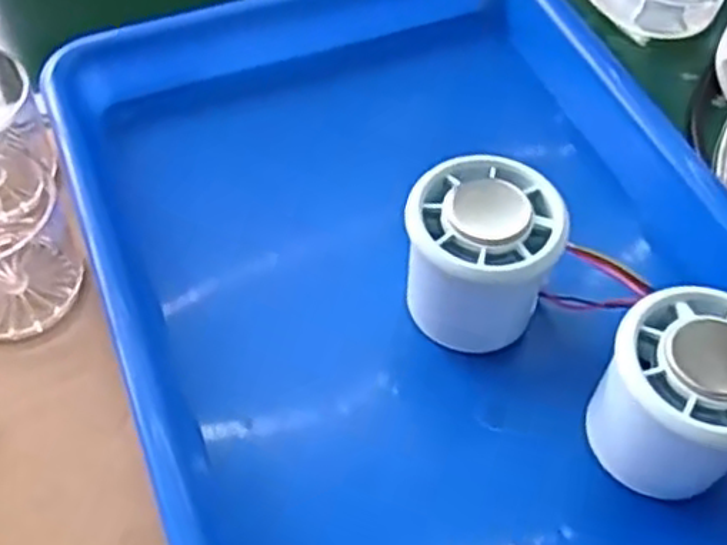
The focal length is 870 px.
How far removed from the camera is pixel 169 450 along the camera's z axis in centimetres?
28.8

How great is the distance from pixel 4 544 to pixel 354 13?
30.4cm

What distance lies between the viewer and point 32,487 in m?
0.310

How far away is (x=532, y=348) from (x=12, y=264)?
21.8cm

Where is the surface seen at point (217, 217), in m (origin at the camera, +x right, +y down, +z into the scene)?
(-0.063, -0.024, 0.376)

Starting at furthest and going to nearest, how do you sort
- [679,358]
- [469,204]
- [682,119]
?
[682,119]
[469,204]
[679,358]

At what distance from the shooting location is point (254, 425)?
1.001 ft

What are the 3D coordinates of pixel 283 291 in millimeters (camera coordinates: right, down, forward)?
(-33, 8, 355)

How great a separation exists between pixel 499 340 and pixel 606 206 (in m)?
0.098

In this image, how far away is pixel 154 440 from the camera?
0.289m

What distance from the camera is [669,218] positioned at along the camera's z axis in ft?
1.244

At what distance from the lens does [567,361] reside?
1.121 ft

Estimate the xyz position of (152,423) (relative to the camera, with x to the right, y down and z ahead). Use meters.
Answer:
(-0.072, 0.051, 0.293)

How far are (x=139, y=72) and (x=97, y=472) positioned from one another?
201 mm

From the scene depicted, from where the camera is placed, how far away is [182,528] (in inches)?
10.70

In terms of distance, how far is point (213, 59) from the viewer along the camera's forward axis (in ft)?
1.435

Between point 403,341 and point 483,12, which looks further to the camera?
point 483,12

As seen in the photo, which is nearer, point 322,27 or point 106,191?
point 106,191

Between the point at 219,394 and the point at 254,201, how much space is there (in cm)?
11.1

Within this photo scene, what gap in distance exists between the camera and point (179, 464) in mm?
286

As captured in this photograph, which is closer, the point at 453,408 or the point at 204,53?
the point at 453,408

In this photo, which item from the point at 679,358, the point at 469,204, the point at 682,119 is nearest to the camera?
the point at 679,358

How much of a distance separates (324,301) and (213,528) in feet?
0.364
